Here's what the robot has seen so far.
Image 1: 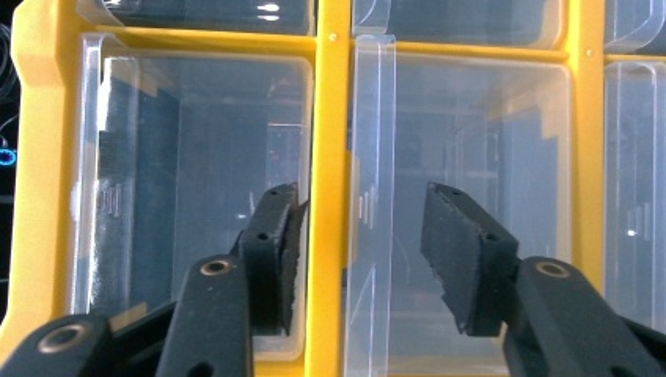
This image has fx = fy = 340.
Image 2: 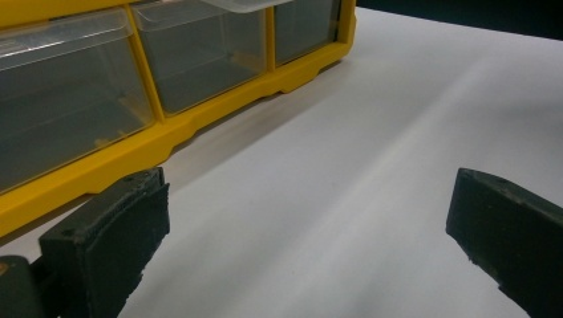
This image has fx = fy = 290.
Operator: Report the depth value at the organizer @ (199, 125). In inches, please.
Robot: 9.3 in
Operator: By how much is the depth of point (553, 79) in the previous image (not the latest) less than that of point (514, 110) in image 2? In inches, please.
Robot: 6.1 in
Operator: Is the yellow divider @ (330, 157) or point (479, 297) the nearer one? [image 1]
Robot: Point (479, 297)
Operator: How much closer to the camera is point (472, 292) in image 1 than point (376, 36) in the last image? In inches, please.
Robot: 14.4 in
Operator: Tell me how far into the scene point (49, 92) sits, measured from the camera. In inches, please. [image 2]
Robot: 6.2 in
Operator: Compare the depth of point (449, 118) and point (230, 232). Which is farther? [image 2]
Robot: Point (449, 118)
